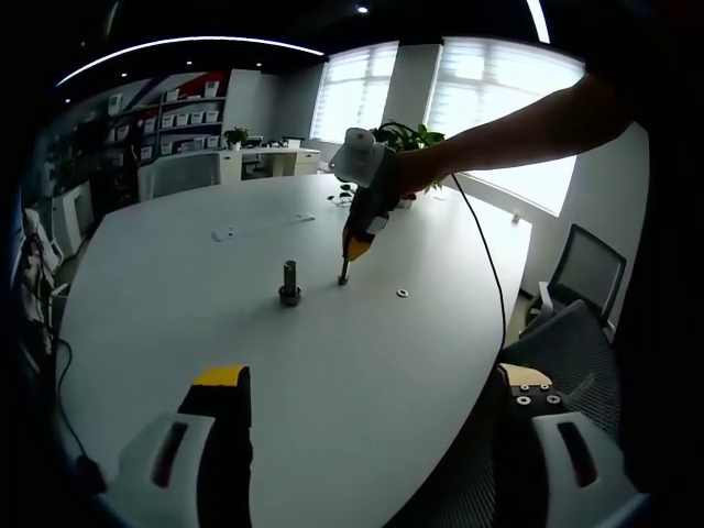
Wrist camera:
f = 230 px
What's nearer the camera in this picture, the small upright bolt at pixel (343, 273) or the point at (270, 155)?
=> The small upright bolt at pixel (343, 273).
How far into the scene is the point at (300, 158), counting from the camera?
=> About 287.5 centimetres.
camera distance: the point at (255, 376) less than the point at (410, 234)?
=> Yep.
